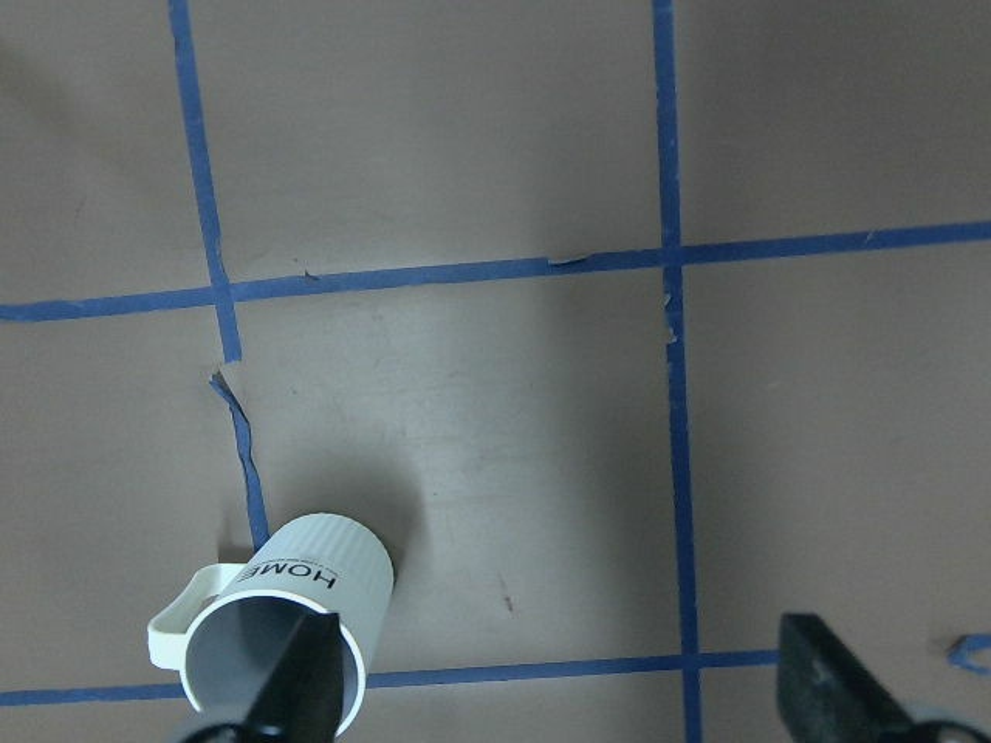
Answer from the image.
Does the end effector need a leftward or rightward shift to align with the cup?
For the cup, it's left.

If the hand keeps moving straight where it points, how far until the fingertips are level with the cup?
About 179 millimeters.

